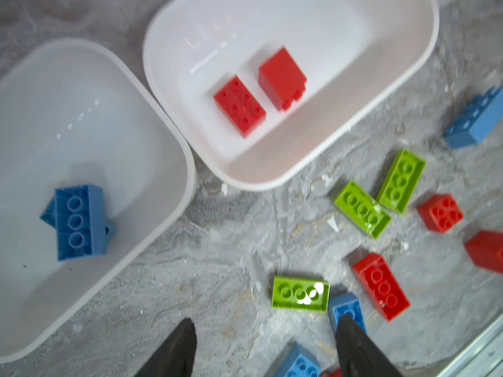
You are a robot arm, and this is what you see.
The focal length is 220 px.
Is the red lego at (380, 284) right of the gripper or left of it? Right
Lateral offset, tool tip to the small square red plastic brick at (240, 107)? Left: 26mm
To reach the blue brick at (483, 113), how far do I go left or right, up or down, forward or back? Right: 232mm, up: 60mm, forward: 187mm
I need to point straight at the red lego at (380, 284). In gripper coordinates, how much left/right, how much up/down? Right: 127mm, down: 99mm
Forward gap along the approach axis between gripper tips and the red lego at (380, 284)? 116mm
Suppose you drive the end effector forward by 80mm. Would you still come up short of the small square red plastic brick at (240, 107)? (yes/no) Yes
